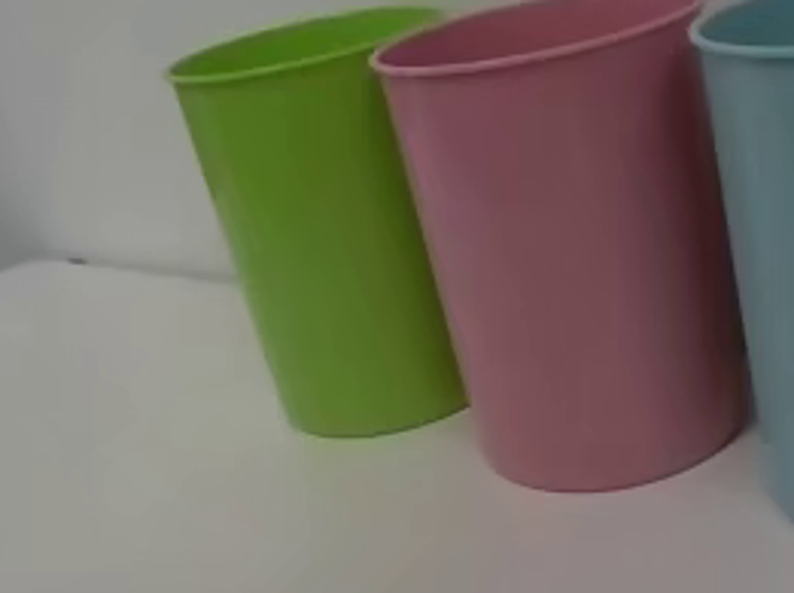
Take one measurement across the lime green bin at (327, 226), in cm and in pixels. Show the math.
True size ≈ 26.9 cm
Edges: (299, 21), (378, 437)
Apparent size = sqrt((378 - 299)^2 + (437 - 21)^2) = 423 px
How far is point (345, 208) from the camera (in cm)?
64.8
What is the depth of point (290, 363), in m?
0.705
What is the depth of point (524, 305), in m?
0.565
